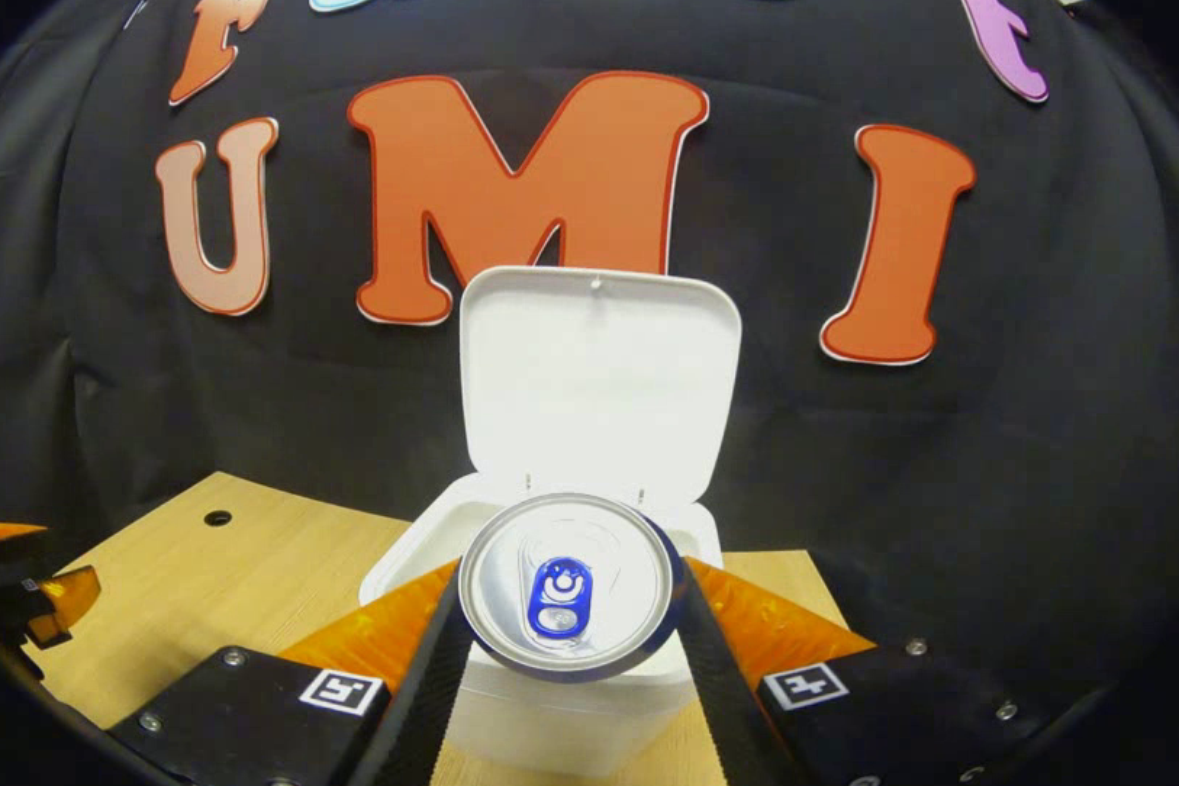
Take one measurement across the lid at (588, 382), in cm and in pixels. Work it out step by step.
Actual size ≈ 18.6 cm
Opposite edges: (461, 367), (728, 400)
Size in the image = √((728 − 461)² + (400 − 367)²) = 269 px
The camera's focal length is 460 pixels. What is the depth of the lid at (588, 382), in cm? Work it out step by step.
Depth = focal length × actual size ÷ size in the image = 460 × 18.6 ÷ 269 = 31.8 cm
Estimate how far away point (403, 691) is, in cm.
6.9
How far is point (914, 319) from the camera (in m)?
0.394
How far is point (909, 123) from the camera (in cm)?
30.2
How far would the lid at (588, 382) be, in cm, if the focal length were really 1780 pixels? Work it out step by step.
Depth = focal length × actual size ÷ size in the image = 1780 × 18.6 ÷ 269 = 123.1 cm
